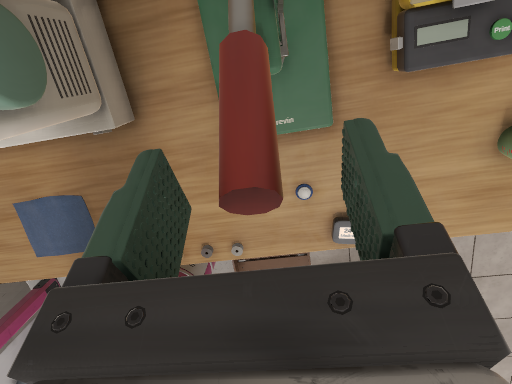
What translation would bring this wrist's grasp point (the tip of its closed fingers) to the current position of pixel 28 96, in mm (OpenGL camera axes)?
(-193, 71, -127)

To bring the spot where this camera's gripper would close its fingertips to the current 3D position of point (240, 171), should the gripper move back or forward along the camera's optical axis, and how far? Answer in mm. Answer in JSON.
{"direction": "back", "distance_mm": 27}

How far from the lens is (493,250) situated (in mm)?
1528

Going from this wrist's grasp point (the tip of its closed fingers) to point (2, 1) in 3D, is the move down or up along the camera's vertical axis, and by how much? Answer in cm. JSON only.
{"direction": "up", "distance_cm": 16.1}

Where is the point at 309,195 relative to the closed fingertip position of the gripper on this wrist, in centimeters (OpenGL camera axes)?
(8.7, -1.5, -37.2)

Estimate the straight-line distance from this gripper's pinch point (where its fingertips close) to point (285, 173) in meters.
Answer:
0.371

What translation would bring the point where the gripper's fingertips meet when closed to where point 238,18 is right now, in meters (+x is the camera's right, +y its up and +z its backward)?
(-0.009, 0.075, -0.018)

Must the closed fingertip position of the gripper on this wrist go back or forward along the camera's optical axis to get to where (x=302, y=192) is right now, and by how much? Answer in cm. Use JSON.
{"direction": "forward", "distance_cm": 37.1}

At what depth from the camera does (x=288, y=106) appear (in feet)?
1.432

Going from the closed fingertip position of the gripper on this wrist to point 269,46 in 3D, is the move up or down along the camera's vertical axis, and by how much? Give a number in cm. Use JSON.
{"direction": "up", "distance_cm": 12.7}

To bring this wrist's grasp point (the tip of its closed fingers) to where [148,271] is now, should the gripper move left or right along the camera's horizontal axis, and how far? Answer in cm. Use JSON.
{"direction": "left", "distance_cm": 3.6}

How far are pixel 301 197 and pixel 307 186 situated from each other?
0.069 feet

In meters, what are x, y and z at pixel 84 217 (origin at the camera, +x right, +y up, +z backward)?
(-0.314, -0.047, -0.561)

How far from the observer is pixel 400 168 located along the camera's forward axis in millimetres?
90

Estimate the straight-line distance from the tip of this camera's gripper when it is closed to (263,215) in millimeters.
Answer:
405

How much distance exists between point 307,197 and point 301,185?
0.023 metres

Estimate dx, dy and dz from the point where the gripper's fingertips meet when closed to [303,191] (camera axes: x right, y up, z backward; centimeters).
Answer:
(7.7, -0.9, -37.0)

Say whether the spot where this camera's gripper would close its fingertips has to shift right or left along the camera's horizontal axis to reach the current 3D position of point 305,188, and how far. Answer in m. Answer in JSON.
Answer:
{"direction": "right", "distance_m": 0.080}

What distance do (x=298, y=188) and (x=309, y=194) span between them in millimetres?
21

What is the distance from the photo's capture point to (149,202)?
4.23 inches
